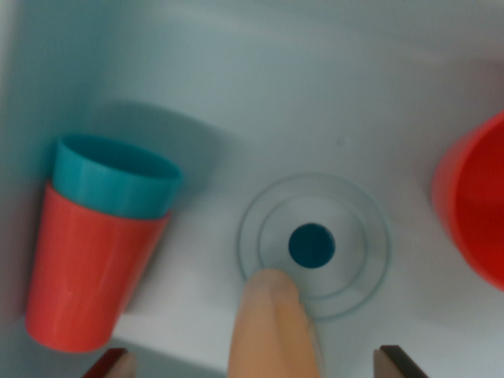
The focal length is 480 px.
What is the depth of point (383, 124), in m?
0.180
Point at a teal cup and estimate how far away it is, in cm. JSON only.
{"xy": [114, 176], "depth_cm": 14.7}
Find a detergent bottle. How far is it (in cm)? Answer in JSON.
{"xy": [272, 327], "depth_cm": 14.2}
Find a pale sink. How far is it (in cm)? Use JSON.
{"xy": [236, 86], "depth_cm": 18.1}
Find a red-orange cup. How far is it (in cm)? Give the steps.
Pixel: (87, 272)
Edge pixels: (35, 262), (134, 287)
Span in pixels = √((134 − 35)² + (287 − 262)²) = 102 px
Physical span ≈ 3.4 cm
Depth = focal length × physical span / span in pixels = 480 × 3.4 / 102 = 16.0 cm
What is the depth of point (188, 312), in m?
0.194
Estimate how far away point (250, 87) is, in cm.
18.0
